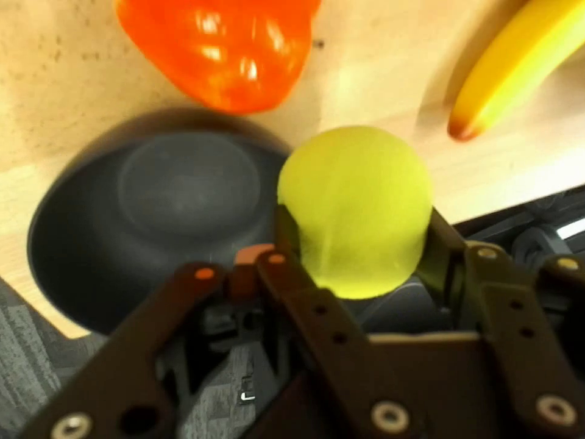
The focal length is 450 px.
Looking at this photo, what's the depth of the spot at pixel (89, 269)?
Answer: 287 mm
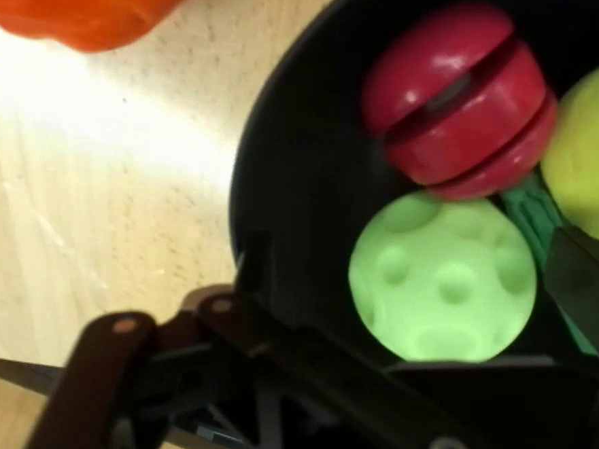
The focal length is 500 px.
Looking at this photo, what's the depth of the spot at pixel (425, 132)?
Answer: 140 mm
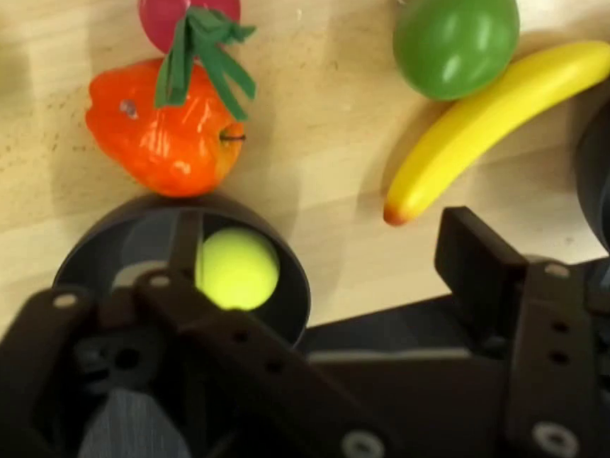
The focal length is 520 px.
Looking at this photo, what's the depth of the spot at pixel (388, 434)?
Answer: 70 mm
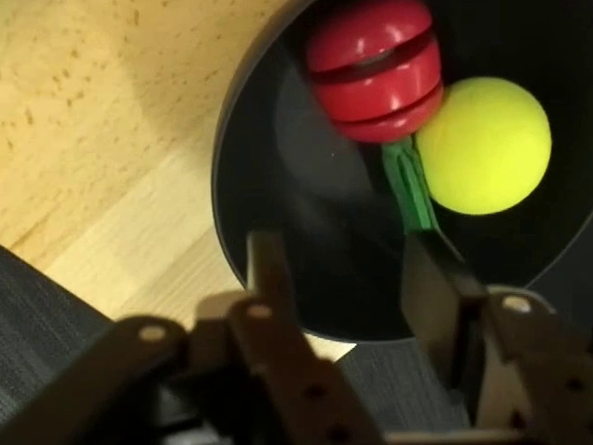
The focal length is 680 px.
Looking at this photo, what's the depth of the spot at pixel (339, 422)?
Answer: 88 mm
